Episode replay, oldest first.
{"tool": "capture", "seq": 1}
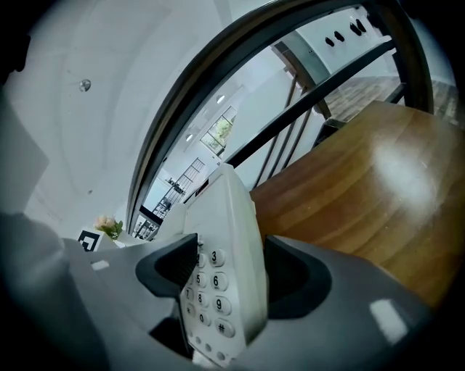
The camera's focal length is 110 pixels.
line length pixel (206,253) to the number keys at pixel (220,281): 3 cm.
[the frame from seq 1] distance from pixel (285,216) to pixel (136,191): 68 cm.
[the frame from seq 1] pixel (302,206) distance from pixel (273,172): 189 cm.
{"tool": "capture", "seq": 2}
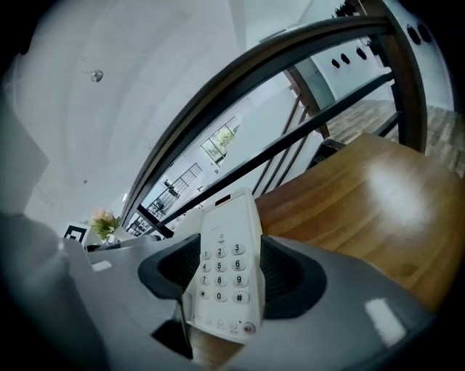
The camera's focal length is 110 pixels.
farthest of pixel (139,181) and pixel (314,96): Pixel (314,96).
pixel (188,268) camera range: 7 cm.
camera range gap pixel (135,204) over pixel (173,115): 33 cm.
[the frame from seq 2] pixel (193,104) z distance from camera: 30 cm.
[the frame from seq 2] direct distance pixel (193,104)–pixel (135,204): 79 cm.
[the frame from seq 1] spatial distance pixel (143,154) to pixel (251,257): 48 cm.
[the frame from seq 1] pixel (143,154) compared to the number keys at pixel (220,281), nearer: The number keys at pixel (220,281).
